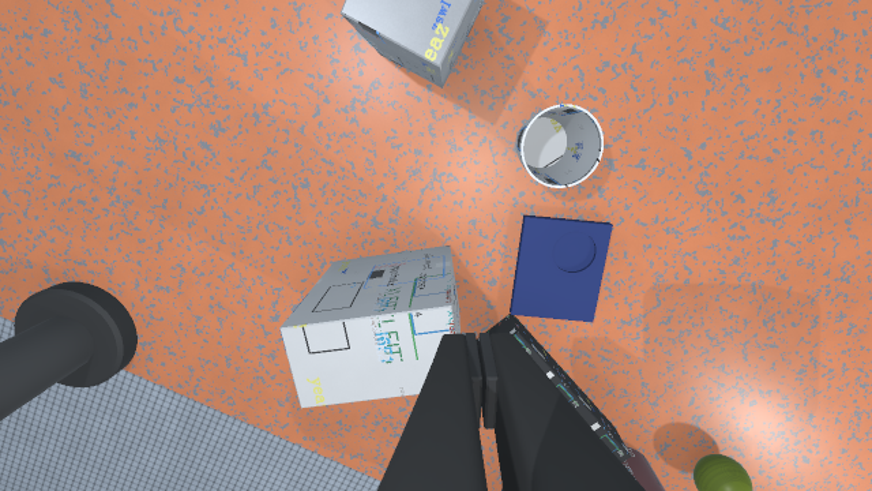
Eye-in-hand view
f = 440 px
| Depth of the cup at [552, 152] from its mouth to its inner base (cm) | 5.8 centimeters |
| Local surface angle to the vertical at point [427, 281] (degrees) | 0 deg |
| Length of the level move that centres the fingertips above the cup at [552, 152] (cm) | 7.4 centimeters |
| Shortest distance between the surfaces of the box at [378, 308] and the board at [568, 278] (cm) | 4.2 centimeters |
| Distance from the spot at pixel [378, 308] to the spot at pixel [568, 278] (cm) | 17.1 centimeters |
